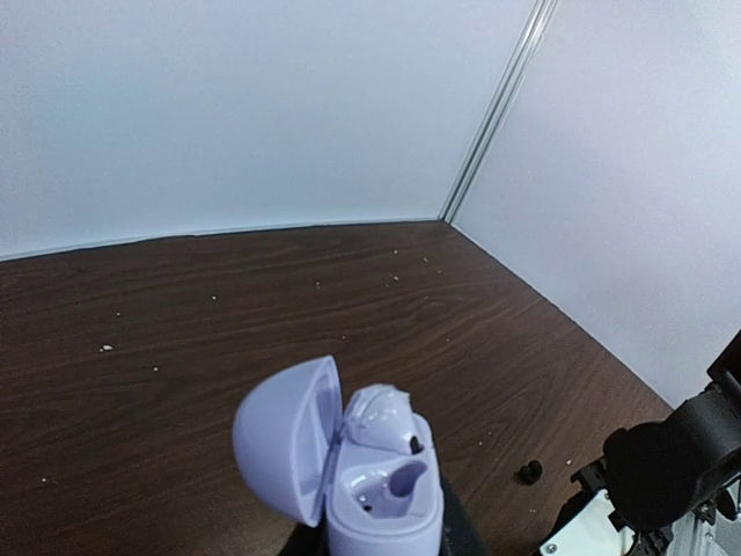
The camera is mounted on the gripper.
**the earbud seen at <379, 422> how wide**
1.4 centimeters

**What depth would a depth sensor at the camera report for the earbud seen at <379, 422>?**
7.6 centimeters

